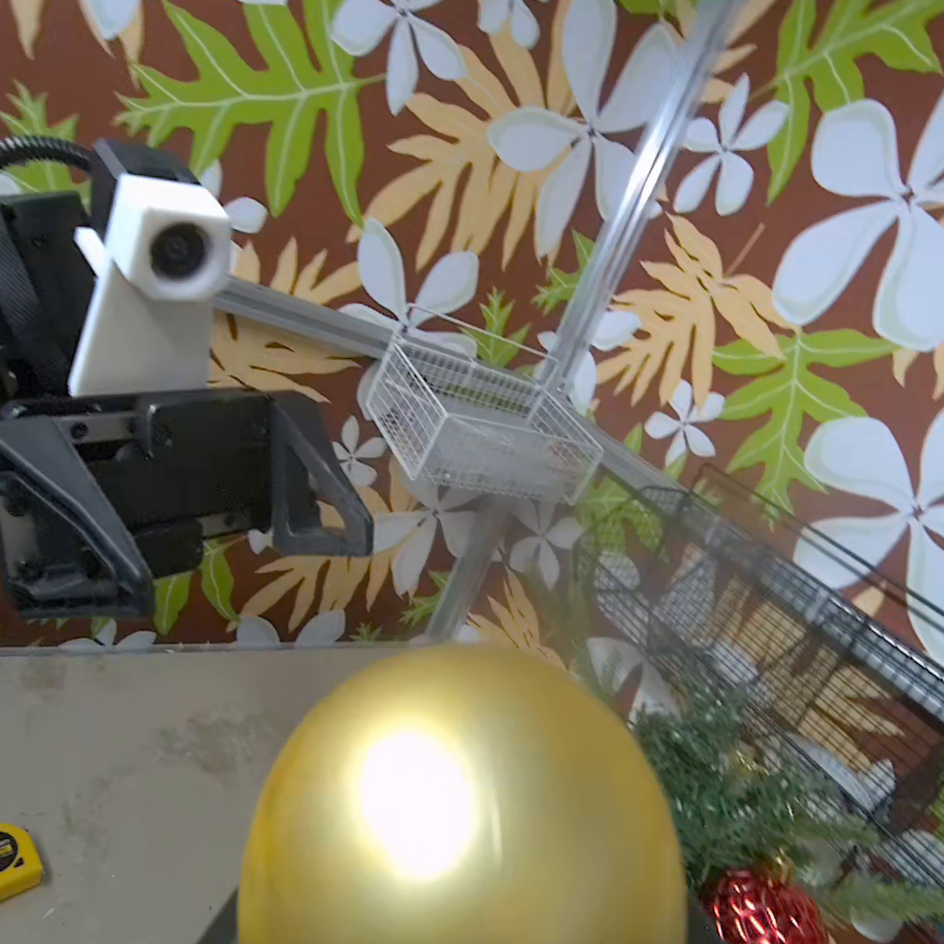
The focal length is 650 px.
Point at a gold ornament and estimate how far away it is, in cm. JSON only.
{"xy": [460, 876], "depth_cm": 6.5}
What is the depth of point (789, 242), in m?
0.69
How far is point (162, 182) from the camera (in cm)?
21.5
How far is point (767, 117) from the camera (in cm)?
71.4
